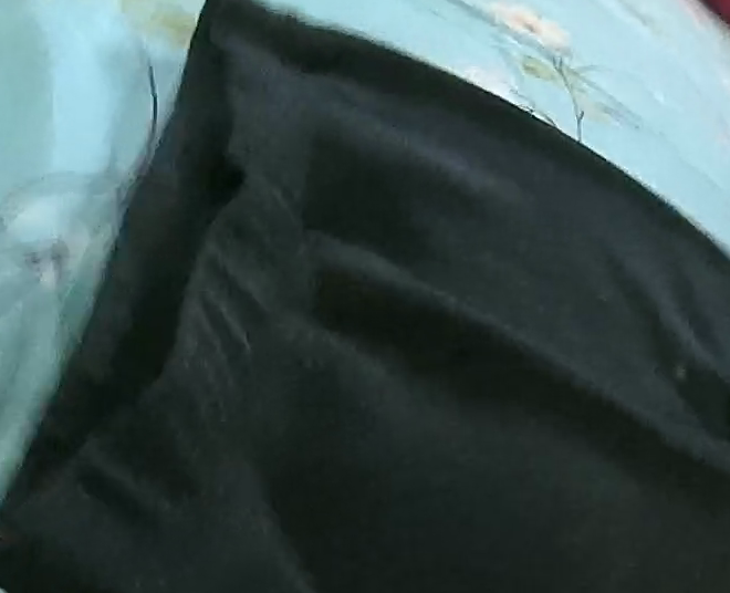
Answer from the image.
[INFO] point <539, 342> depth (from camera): 23 cm.
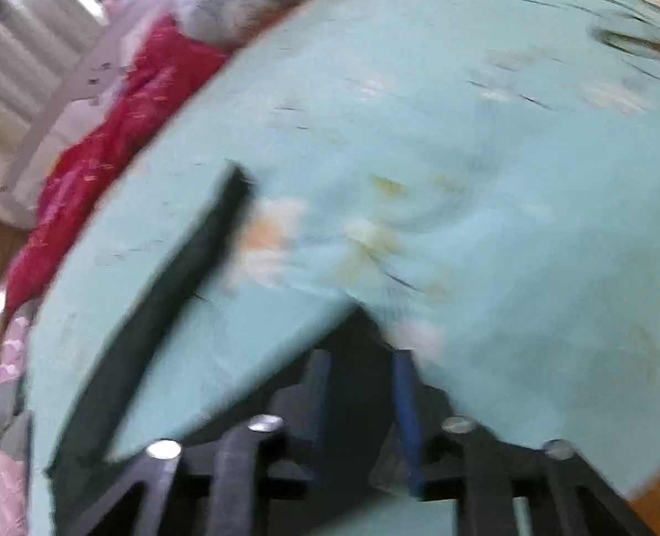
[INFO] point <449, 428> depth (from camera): 7 cm.
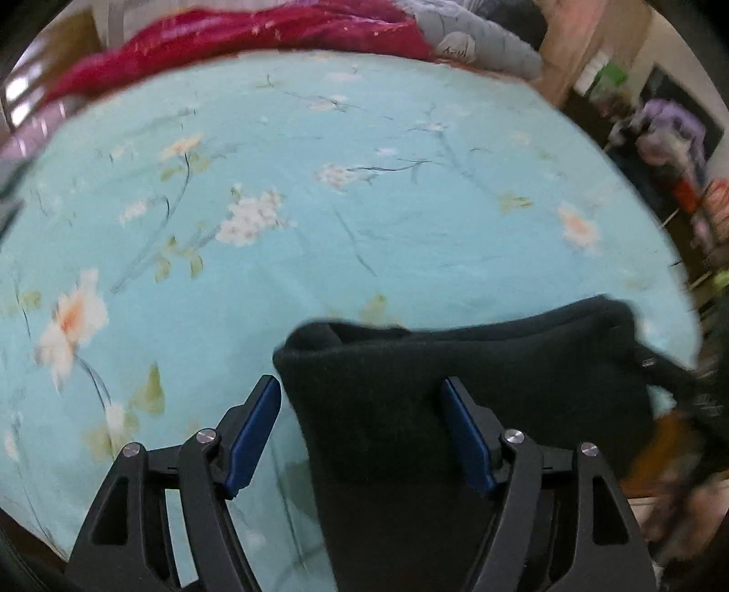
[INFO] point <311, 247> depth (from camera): 23 cm.
